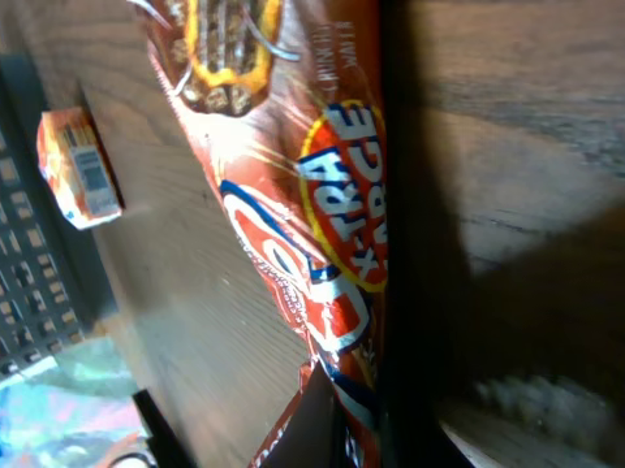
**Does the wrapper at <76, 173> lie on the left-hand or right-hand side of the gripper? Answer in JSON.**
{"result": "left"}

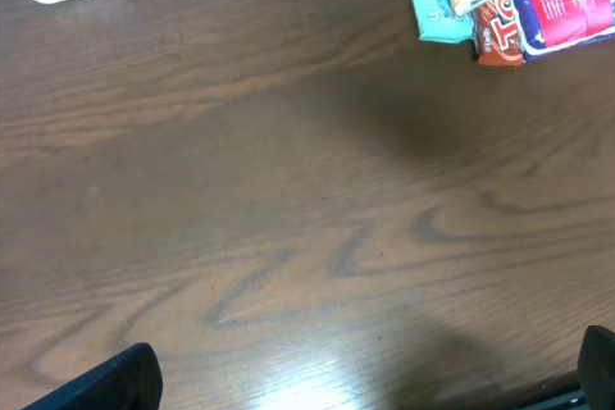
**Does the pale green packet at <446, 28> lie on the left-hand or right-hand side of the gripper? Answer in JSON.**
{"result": "right"}

